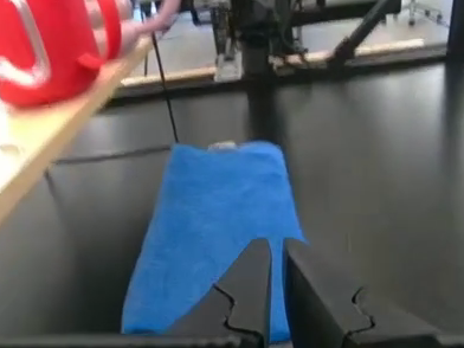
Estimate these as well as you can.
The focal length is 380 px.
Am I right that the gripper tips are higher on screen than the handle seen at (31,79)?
no
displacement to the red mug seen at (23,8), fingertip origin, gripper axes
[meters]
0.106 left; 0.074 up; 0.087 forward
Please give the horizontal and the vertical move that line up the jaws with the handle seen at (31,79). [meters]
0.110 left; 0.043 up
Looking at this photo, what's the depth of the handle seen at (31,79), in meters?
0.180
